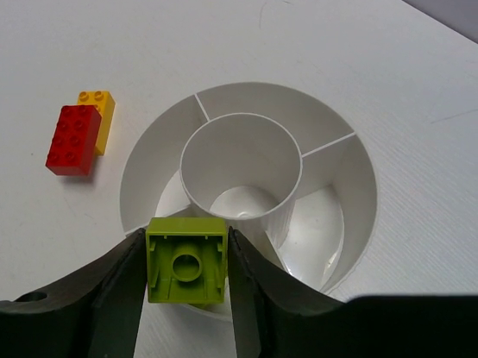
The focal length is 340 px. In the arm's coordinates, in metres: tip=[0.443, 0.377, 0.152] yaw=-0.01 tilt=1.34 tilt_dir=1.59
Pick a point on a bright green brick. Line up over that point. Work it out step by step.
Bright green brick: pixel (185, 247)
Going straight down, the gripper lands at: (187, 237)
Gap right in the picture: about 0.001 m
Gap up in the picture: about -0.008 m
Picture right, in the arm's axes = (cos(yaw), sin(yaw)) = (cos(-0.01), sin(-0.01)) = (1.000, -0.010)
Picture up, in the arm's axes = (-sin(yaw), cos(yaw)) = (0.010, 1.000)
Move = gap right * picture right + gap up * picture up = 0.001 * (1.000, -0.010) + (-0.008) * (0.010, 1.000) = (0.001, -0.008) m
New position = tip + move = (0.443, 0.377) + (0.001, -0.008) = (0.444, 0.369) m
Distance to move = sqrt(0.001^2 + (-0.008)^2) = 0.008 m
Lined up before moving (within 0.02 m)? 0.008 < 0.02, so yes
